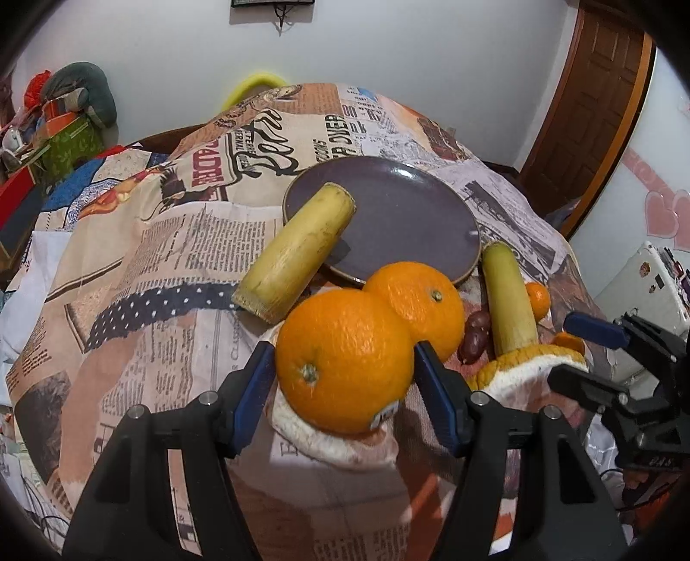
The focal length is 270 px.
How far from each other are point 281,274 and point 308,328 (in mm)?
60

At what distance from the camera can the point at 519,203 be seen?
0.37m

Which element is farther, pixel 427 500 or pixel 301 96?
pixel 301 96

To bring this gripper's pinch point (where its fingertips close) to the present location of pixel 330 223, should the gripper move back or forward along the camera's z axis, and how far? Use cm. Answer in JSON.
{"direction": "forward", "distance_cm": 4.2}

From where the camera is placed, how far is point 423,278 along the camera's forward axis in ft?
0.47

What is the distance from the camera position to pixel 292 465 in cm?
10.7

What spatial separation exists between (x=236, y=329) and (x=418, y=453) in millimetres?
130

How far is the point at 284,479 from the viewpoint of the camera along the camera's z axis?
3.97 inches

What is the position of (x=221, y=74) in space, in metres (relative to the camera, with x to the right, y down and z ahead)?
(-0.639, -1.048, 0.944)

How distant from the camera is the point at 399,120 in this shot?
0.53 metres

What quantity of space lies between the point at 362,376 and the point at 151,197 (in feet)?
0.98

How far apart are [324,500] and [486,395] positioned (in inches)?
3.68

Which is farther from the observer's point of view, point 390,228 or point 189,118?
point 189,118

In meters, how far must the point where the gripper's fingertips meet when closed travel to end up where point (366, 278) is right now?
0.07

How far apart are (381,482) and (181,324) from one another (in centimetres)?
14.9

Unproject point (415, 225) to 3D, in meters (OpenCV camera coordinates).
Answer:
(0.070, -0.054, 0.259)

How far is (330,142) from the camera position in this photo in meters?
0.40

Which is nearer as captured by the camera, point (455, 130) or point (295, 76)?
point (295, 76)

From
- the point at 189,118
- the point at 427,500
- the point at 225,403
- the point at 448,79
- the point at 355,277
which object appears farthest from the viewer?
the point at 448,79

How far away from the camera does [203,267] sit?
17.6 centimetres

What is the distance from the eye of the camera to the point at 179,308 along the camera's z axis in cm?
15.1

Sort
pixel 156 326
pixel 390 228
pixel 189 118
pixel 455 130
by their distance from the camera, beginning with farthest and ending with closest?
pixel 455 130, pixel 189 118, pixel 390 228, pixel 156 326

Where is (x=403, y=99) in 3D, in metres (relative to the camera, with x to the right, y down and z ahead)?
(0.349, -1.089, 1.327)

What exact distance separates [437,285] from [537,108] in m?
2.46

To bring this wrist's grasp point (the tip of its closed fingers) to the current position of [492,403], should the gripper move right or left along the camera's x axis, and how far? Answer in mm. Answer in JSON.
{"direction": "right", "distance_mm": 47}

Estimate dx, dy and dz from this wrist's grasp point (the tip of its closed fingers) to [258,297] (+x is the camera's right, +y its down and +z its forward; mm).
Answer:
(-48, -24, 12)

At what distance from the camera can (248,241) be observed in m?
0.21
